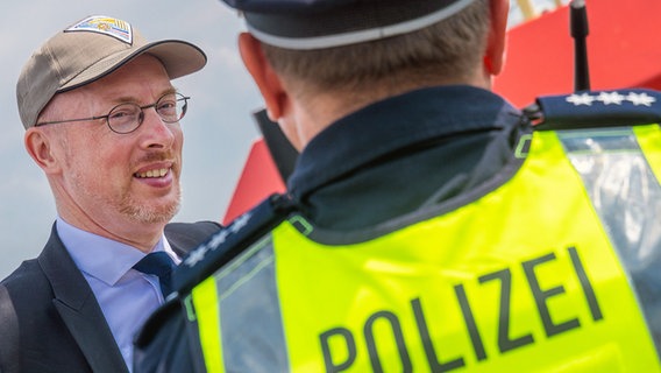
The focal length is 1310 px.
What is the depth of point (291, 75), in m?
0.807
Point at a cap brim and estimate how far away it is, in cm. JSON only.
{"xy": [161, 50], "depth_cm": 159.8}
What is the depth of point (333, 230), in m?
0.805
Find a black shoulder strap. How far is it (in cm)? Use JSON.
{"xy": [229, 241], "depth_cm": 84.2}
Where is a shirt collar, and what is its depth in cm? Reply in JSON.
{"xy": [395, 129], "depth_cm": 78.8}
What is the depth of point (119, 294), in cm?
144.3
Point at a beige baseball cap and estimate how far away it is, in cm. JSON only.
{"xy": [93, 60], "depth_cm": 154.1}
